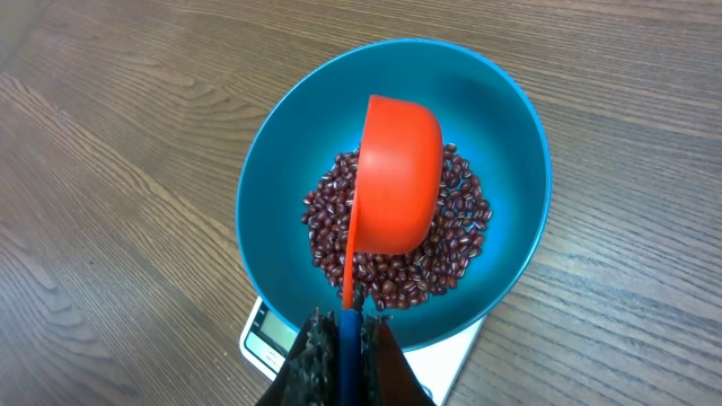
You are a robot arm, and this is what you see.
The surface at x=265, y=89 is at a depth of 387 mm.
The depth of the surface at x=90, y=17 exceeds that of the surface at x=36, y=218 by 115 mm.
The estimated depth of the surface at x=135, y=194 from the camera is 414 mm.
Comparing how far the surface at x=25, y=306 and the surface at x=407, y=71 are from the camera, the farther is the surface at x=25, y=306.
